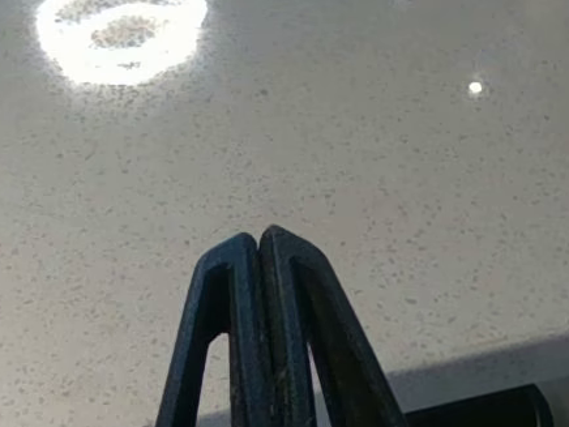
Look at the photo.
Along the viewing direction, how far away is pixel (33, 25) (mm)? Along the camera's viewing axis, pixel (33, 25) is 582 mm out.
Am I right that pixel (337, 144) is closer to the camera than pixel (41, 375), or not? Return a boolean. false
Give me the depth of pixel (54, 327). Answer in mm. The camera sees pixel (54, 327) at a depth of 385 mm.
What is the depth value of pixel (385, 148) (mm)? Looking through the camera, pixel (385, 148) is about 467 mm away.
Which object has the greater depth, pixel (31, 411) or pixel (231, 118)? Between pixel (31, 411) and pixel (231, 118), the more distant from the lens is pixel (231, 118).
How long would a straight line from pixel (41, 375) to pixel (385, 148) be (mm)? Measured in 3D, the distance from pixel (41, 375) to pixel (385, 148) is 223 mm.
